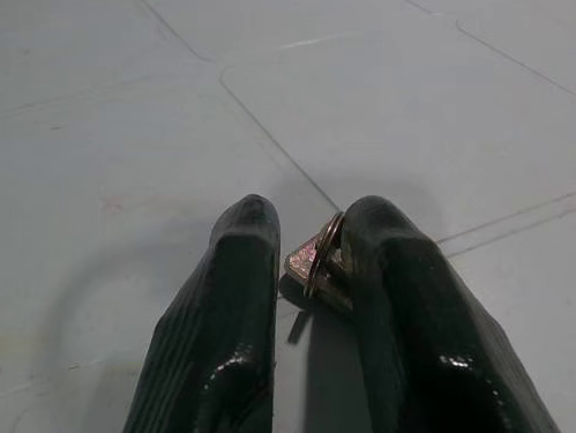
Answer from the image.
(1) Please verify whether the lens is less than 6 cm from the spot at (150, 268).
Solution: No
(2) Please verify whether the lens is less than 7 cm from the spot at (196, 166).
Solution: No
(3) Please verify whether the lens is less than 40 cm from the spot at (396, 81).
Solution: Yes
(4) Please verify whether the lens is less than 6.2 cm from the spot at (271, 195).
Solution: No
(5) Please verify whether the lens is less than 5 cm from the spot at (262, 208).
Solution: No
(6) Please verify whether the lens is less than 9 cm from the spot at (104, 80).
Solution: No
